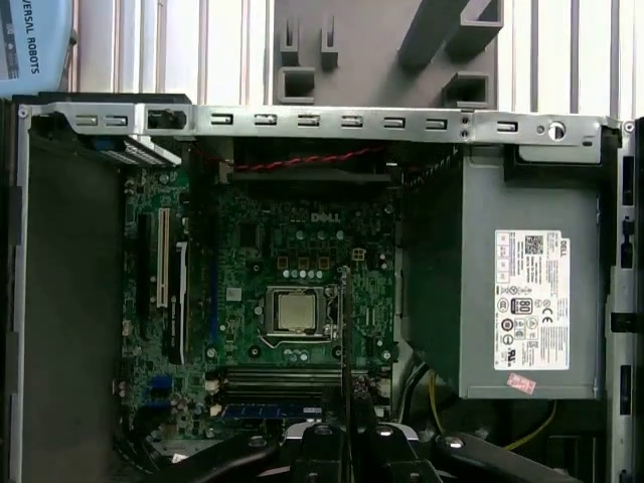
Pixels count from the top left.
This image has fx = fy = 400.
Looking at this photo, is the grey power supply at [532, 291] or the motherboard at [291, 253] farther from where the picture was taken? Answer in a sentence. The motherboard is further.
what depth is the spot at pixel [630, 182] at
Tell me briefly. About 21.2 centimetres.
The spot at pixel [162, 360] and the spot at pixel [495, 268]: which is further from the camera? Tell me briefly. Probably the spot at pixel [162, 360].
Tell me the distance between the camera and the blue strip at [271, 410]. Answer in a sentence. The depth is 34.2 centimetres.
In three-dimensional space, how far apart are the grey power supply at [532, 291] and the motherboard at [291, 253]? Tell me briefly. 20.1 centimetres
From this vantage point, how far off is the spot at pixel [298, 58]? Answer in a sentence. It's 35.8 centimetres away.
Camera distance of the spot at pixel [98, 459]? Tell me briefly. Estimated at 32.4 centimetres.
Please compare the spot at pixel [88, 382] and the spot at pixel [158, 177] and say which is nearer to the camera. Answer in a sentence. The spot at pixel [88, 382] is closer.
